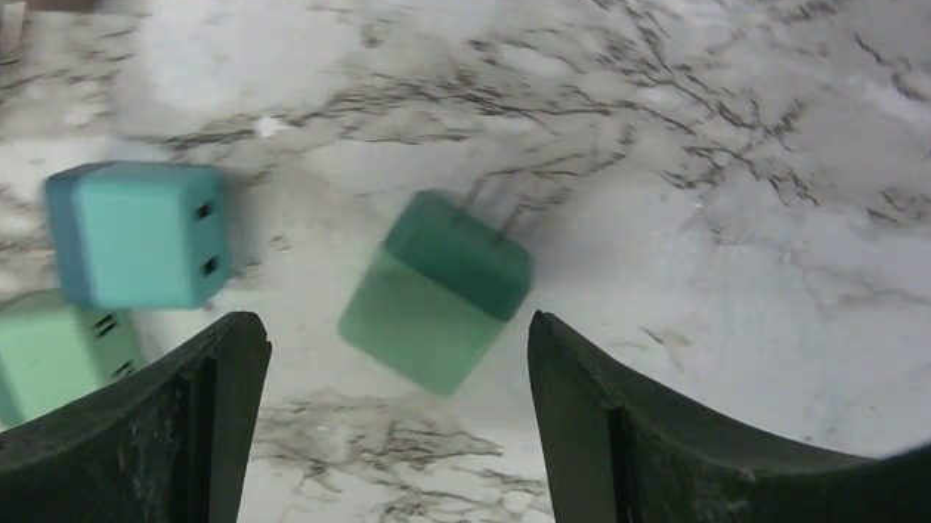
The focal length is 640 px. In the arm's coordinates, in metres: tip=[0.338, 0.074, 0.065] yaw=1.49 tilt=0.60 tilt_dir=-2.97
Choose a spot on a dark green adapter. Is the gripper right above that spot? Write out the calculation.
Dark green adapter: at (436, 288)
Where the gripper would land: (414, 285)
Gap right in the picture: about 0.006 m
Gap up in the picture: about -0.002 m
Picture right, in the arm's axes = (cos(yaw), sin(yaw)) = (cos(1.49), sin(1.49)) = (0.081, 0.997)
Picture up, in the arm's axes = (-sin(yaw), cos(yaw)) = (-0.997, 0.081)
Move = gap right * picture right + gap up * picture up = 0.006 * (0.081, 0.997) + (-0.002) * (-0.997, 0.081) = (0.002, 0.006) m
New position = tip + move = (0.338, 0.074) + (0.002, 0.006) = (0.340, 0.080) m
Length of the move = sqrt(0.002^2 + 0.006^2) = 0.006 m
Lined up (within 0.02 m)? 0.006 < 0.02, so yes
